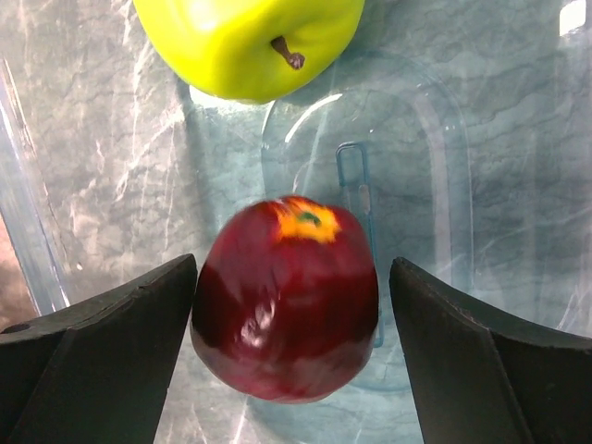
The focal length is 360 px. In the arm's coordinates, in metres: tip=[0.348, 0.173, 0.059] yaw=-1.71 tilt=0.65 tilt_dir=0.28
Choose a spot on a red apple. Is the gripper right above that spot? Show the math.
Red apple: at (284, 318)
Going straight down, the gripper lands at: (290, 265)
Error right in the image ~ 0.013 m
Error up in the image ~ 0.002 m
Image right, in the arm's axes = (cos(yaw), sin(yaw)) = (cos(-1.71), sin(-1.71)) = (-0.139, -0.990)
Image up, in the arm's axes = (-sin(yaw), cos(yaw)) = (0.990, -0.139)
Move = error right * image right + error up * image up = 0.013 * (-0.139, -0.990) + 0.002 * (0.990, -0.139) = (0.000, -0.013) m
Target = tip + move = (0.348, 0.173) + (0.000, -0.013) = (0.348, 0.160) m
Length of the move = sqrt(0.000**2 + (-0.013)**2) = 0.013 m
Lined up (within 0.02 m)? 0.013 < 0.02, so yes
